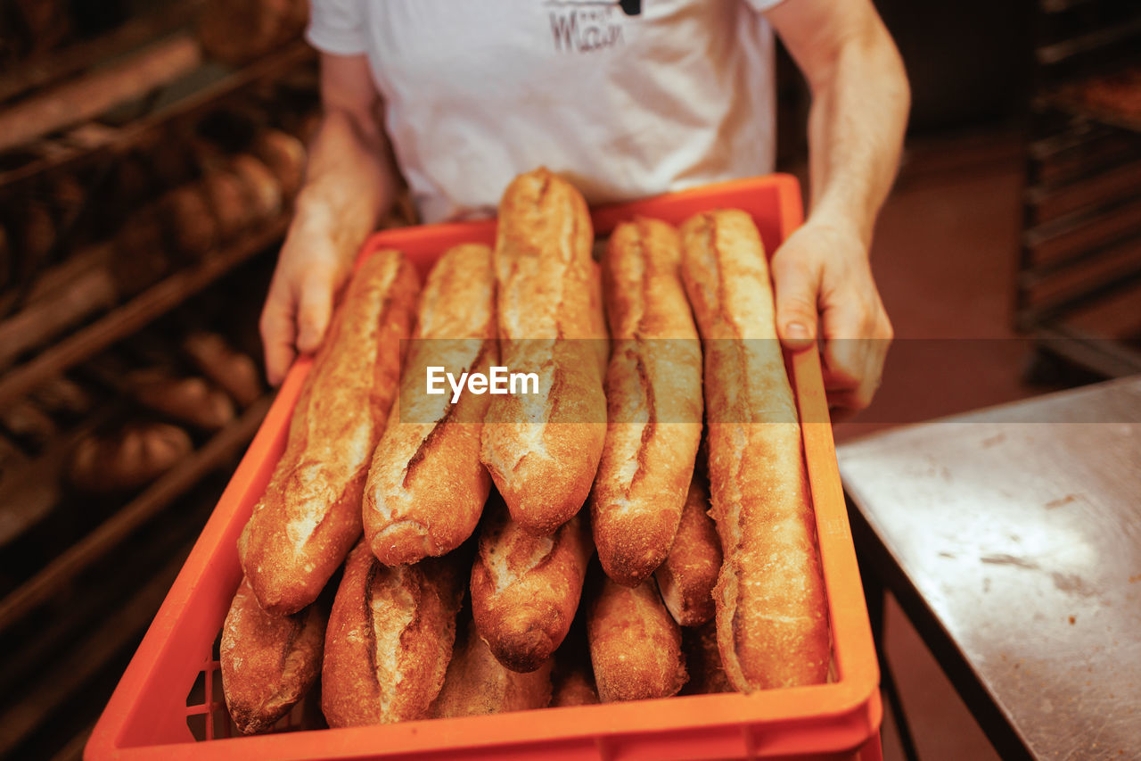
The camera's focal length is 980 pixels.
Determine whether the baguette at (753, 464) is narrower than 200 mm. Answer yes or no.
Yes
